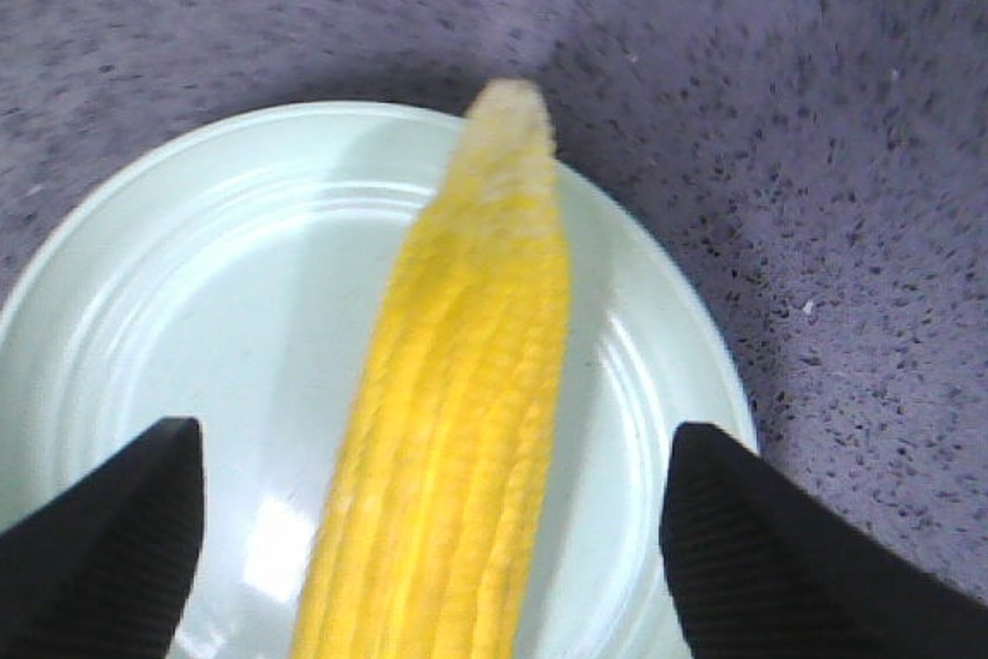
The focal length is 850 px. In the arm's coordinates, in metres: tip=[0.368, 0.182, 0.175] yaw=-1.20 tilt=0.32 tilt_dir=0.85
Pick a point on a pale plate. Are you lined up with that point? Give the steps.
Pale plate: at (210, 289)
Spot straight below the gripper: (471, 402)
Error right in the image ~ -0.078 m
Error up in the image ~ 0.013 m
Image right, in the arm's axes = (cos(yaw), sin(yaw)) = (cos(-1.20), sin(-1.20)) = (0.362, -0.932)
Image up, in the arm's axes = (-sin(yaw), cos(yaw)) = (0.932, 0.362)
Move = error right * image right + error up * image up = -0.078 * (0.362, -0.932) + 0.013 * (0.932, 0.362) = (-0.016, 0.077) m
Target = tip + move = (0.368, 0.182) + (-0.016, 0.077) = (0.352, 0.259) m
Length of the move = sqrt((-0.016)**2 + 0.077**2) = 0.079 m
Lined up (within 0.02 m)? 0.079 >= 0.02, so no
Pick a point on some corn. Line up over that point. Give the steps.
Corn: at (424, 546)
Spot straight below the gripper: (471, 402)
Error right in the image ~ -0.009 m
Error up in the image ~ -0.029 m
Image right, in the arm's axes = (cos(yaw), sin(yaw)) = (cos(-1.20), sin(-1.20)) = (0.362, -0.932)
Image up, in the arm's axes = (-sin(yaw), cos(yaw)) = (0.932, 0.362)
Move = error right * image right + error up * image up = -0.009 * (0.362, -0.932) + (-0.029) * (0.932, 0.362) = (-0.030, -0.002) m
Target = tip + move = (0.368, 0.182) + (-0.030, -0.002) = (0.338, 0.180) m
Length of the move = sqrt((-0.030)**2 + (-0.002)**2) = 0.030 m
Already lined up (within 0.02 m)? 0.030 >= 0.02, so no
